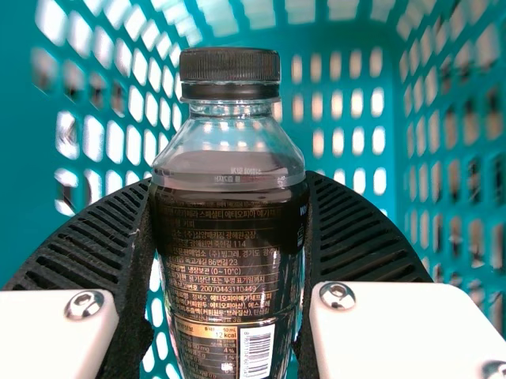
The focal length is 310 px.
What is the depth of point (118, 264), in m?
0.084
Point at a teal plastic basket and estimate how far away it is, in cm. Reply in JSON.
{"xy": [392, 104], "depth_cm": 27.0}
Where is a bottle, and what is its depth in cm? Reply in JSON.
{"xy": [229, 193], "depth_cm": 9.9}
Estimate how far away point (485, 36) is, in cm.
16.0
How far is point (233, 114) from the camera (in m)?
0.106
